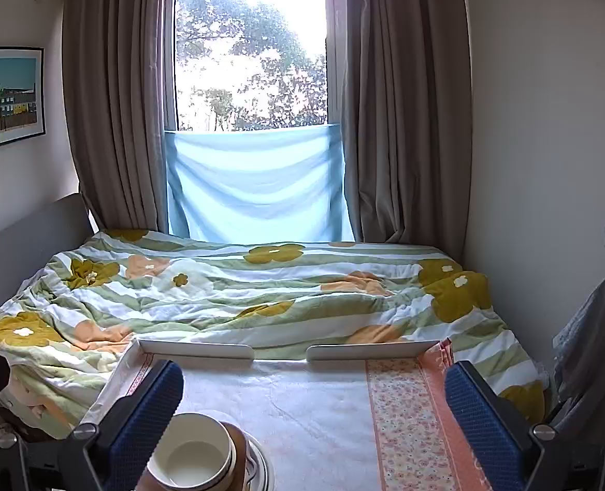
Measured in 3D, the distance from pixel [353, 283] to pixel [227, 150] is 96.2 cm.
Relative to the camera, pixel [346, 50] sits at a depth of 124.1 cm.
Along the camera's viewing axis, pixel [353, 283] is 113.8 cm out.
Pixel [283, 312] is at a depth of 90.7 cm.
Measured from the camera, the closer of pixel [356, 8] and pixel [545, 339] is pixel [545, 339].
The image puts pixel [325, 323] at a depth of 91.5 cm.
